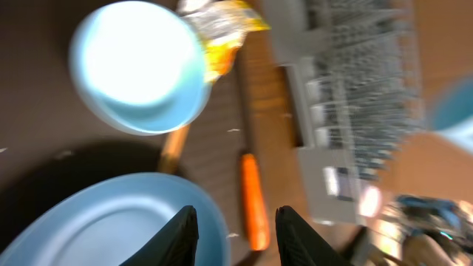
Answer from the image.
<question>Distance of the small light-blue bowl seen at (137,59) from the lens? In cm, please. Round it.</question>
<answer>Roughly 25 centimeters.</answer>
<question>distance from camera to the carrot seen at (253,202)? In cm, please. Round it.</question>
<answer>The camera is 34 centimeters from the carrot seen at (253,202).</answer>
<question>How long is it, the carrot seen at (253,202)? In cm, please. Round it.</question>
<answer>14 centimeters.</answer>
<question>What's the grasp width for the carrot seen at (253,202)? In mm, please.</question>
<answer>It's about 28 millimeters across.</answer>
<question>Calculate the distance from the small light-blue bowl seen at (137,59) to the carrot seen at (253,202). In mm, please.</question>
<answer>It's about 235 millimeters.</answer>
